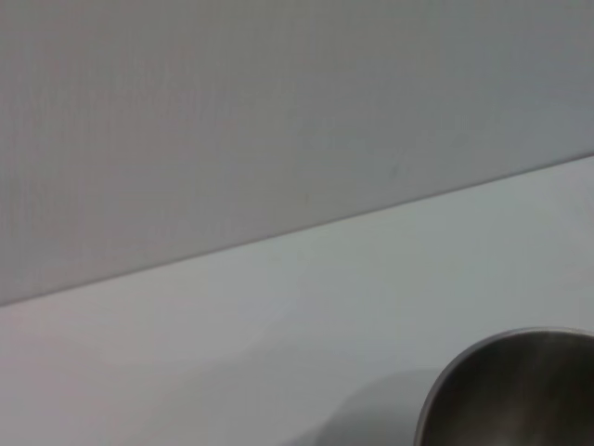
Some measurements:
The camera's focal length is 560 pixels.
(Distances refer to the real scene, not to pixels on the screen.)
Find the distance between point (135, 316) and point (37, 416).
7.8 cm

What depth would a depth sensor at the camera report for point (122, 169)?
31.3 cm

depth from camera for point (412, 370)
35.6 cm

What's the z-distance of point (37, 416) from the camera?
29.0 cm

Identify the one closer to the camera: point (135, 316) or point (469, 96).
point (135, 316)

camera to point (420, 373) distance pls
35.5 cm

